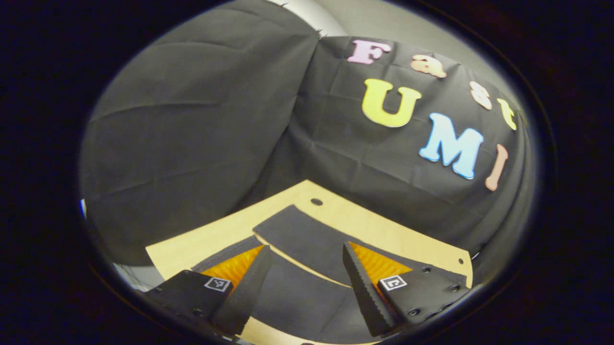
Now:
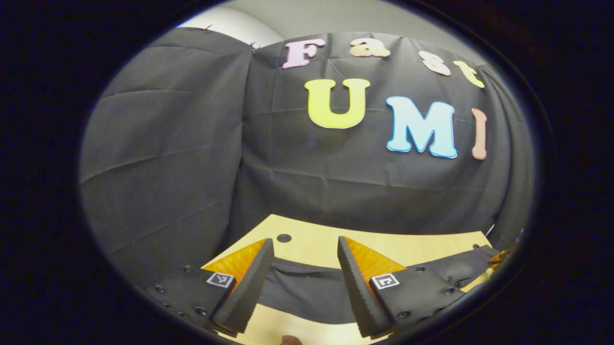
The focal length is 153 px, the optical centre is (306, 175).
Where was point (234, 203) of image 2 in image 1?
[266, 166]
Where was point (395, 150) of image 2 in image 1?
[425, 157]
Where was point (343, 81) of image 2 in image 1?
[399, 88]
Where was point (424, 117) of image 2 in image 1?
[457, 137]
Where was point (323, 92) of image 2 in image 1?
[380, 91]
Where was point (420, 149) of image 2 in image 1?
[445, 163]
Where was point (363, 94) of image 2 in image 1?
[413, 103]
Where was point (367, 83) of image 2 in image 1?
[419, 95]
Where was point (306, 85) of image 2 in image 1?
[366, 81]
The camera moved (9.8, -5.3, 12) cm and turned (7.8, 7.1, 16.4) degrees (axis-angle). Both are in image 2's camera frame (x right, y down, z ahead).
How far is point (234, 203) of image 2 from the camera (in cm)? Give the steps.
In image 1: (266, 166)
Lens distortion: too large to triangulate
Estimated depth ≈ 115.4 cm
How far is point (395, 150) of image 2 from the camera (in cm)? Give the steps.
In image 1: (425, 157)
Lens distortion: too large to triangulate
Estimated depth ≈ 65.9 cm
